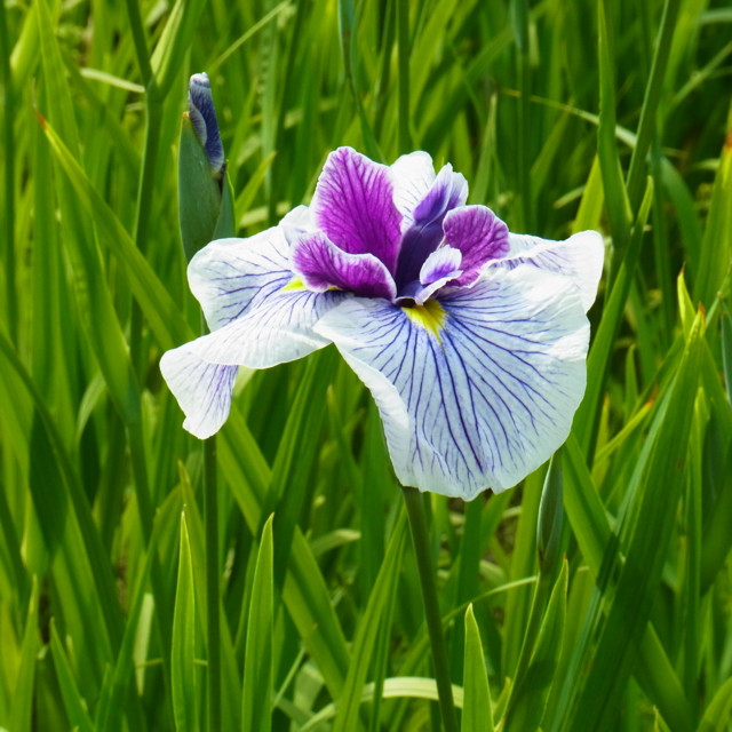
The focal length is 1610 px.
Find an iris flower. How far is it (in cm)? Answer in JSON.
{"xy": [405, 319], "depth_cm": 51.7}
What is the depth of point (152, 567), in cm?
69.9
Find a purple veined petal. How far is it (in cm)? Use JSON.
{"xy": [471, 376], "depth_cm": 49.2}
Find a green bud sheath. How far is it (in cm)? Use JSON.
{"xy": [200, 195], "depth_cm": 56.4}
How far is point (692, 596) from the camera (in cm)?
67.5
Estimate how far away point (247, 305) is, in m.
0.53
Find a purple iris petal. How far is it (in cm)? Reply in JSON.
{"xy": [358, 206], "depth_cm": 54.6}
